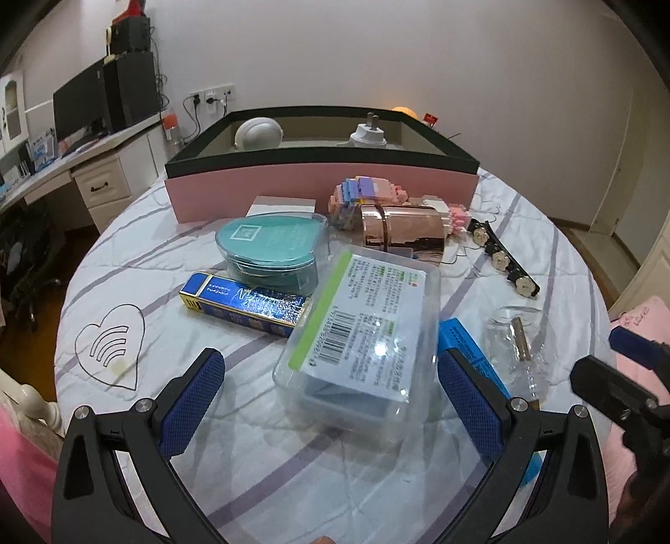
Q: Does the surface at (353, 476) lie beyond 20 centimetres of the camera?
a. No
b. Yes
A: a
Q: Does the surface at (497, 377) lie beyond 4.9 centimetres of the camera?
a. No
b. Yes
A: b
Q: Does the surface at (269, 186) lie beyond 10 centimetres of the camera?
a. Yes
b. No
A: a
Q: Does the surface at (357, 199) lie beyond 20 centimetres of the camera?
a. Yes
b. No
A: b
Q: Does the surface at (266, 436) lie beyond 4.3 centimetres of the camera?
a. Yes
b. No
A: a
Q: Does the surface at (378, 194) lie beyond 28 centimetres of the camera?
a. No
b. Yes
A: a
